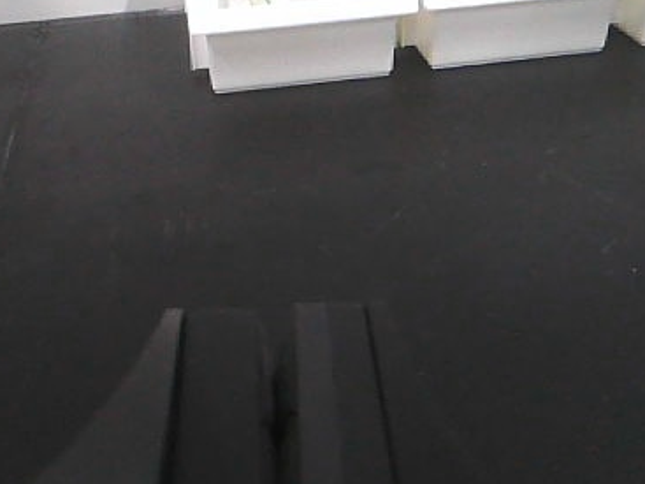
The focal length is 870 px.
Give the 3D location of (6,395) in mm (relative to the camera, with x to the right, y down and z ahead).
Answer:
(-131, 63, 360)

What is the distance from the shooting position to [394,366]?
10.1cm

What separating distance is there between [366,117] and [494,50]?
4.92 inches

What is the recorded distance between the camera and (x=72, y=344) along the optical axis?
0.386m

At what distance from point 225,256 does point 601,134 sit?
0.250 metres

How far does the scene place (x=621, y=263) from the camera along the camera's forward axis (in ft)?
1.394

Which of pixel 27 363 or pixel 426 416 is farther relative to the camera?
pixel 27 363

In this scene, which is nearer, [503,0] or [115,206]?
[115,206]

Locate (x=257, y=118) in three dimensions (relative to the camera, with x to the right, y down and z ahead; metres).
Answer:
(-0.043, -0.082, 0.567)

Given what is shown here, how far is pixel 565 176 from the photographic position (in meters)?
0.493

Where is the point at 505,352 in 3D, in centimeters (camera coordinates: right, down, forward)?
(7.6, 4.6, 37.5)

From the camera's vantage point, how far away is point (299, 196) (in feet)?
1.594

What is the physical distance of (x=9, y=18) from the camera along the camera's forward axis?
75.1 cm

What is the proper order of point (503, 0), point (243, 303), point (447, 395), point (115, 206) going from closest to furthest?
1. point (447, 395)
2. point (243, 303)
3. point (115, 206)
4. point (503, 0)

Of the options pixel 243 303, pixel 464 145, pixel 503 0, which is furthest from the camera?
pixel 503 0

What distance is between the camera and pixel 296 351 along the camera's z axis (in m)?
0.103

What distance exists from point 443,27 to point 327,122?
0.379 feet

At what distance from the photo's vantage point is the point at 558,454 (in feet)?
1.083

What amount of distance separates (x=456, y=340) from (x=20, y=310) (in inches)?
7.92

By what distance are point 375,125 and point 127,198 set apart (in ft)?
0.547

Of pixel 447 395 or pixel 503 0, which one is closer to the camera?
pixel 447 395

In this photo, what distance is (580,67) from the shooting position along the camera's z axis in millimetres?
617

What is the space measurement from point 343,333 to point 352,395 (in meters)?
0.012
